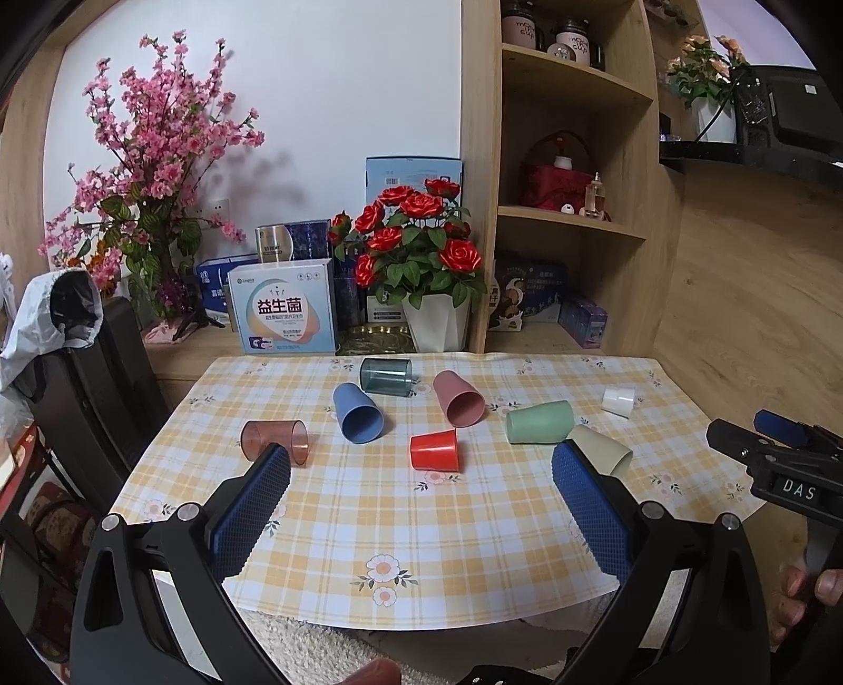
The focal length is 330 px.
**Question:** How far are the red cup at <434, 450> and the beige cup at <600, 450> from each other?
[A] 0.253 meters [B] 0.121 meters
**Answer:** A

**Question:** Report the point-to-point distance between the green cup at <538, 421> and the checked tablecloth at <421, 521>.
[A] 0.170 meters [B] 0.242 meters
**Answer:** B

**Question:** Jaw opening for the red cup at <434, 450>?
[A] 0.282 meters [B] 0.070 meters [C] 0.141 meters
**Answer:** B

**Question:** Which is farther away in this picture, the red cup at <434, 450> or the white cup at <618, 402>?
[A] the red cup [B] the white cup
**Answer:** B

**Question:** the green cup at <538, 421> or the beige cup at <600, 450> nearer to camera
[A] the green cup [B] the beige cup
**Answer:** B

